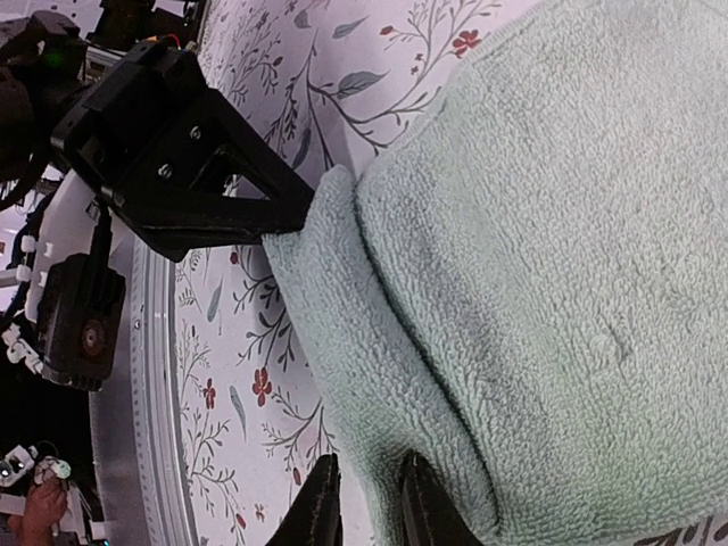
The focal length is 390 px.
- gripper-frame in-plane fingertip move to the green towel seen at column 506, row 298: 0.035 m to the right; 0.040 m up
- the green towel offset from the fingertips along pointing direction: 0.020 m
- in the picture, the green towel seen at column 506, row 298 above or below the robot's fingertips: above
